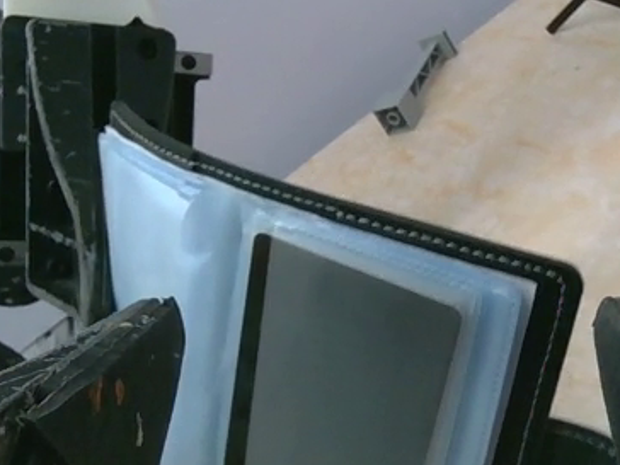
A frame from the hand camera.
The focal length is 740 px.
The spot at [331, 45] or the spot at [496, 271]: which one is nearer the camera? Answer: The spot at [496, 271], I think.
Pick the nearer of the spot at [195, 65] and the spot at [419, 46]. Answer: I'd say the spot at [195, 65].
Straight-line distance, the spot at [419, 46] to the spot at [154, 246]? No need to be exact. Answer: roughly 64 cm
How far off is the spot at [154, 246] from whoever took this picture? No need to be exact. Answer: 20 cm, roughly.
